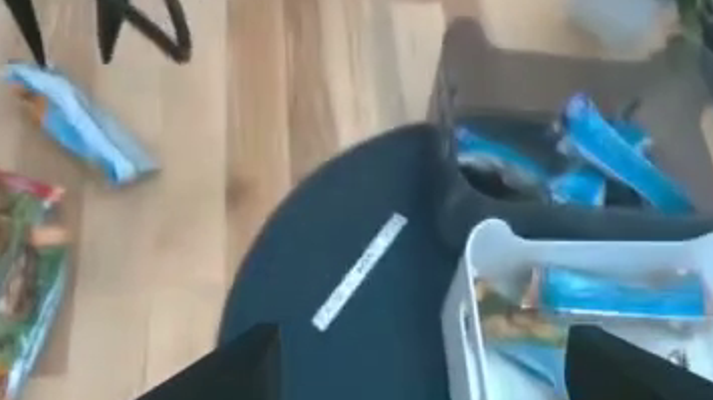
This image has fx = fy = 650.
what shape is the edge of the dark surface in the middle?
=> Its visible edge is curved, like part of a circle.
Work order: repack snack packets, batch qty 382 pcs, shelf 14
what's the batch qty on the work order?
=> 382 pcs
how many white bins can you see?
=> There is one white bin.
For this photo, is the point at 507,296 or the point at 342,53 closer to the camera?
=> point at 507,296
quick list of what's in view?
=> A wood-look floor, a dark round surface with a white labelled strip, a dark bin, a white bin, and several blue and multicoloured packets.
